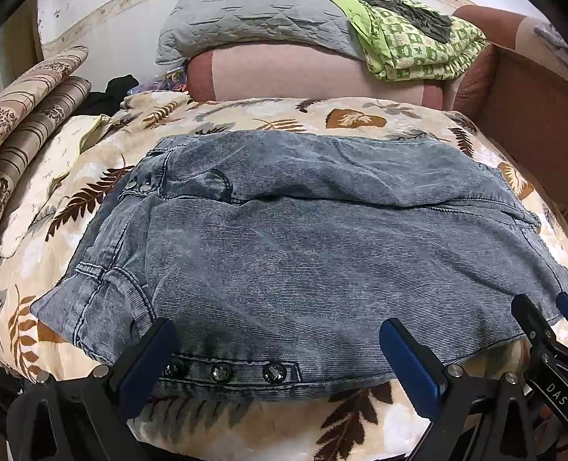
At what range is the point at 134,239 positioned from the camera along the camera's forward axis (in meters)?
0.177

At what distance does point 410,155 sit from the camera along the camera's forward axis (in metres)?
0.314

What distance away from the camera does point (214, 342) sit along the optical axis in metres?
0.135

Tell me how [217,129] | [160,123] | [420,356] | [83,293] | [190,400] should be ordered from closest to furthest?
[420,356], [190,400], [83,293], [217,129], [160,123]

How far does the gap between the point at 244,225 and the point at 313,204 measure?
7.7 cm

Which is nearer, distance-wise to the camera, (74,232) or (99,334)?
(99,334)

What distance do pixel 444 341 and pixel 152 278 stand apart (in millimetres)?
227

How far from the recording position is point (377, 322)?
0.155m

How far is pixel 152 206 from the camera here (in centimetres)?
21.0

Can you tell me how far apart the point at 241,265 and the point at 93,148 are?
0.365 metres

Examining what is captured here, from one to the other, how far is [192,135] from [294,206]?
0.278m

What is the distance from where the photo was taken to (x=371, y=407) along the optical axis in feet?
0.398

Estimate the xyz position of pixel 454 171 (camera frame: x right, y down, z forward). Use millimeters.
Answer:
(221, -81, 247)

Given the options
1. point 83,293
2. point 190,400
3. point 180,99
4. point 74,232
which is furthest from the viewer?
point 180,99

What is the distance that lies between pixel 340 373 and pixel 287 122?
1.371 feet

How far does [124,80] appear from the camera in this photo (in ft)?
2.169

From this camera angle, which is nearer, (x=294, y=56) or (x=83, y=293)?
(x=83, y=293)

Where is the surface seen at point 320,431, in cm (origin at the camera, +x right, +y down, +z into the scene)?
(2.5, 13.0, 11.3)

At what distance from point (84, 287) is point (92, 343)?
5.4cm

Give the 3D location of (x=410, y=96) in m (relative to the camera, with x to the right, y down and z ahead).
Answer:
(0.381, -0.415, 0.565)

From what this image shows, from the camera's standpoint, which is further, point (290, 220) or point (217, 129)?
point (217, 129)

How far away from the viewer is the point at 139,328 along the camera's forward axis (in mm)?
133

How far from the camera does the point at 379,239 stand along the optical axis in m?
0.206
